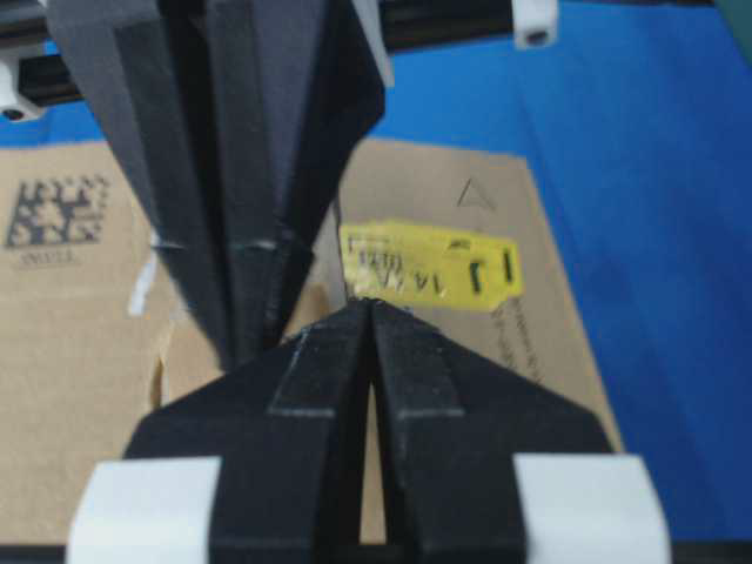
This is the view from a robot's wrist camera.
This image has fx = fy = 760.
Taking its longest dimension, the yellow sticker measures about 6.1 cm.
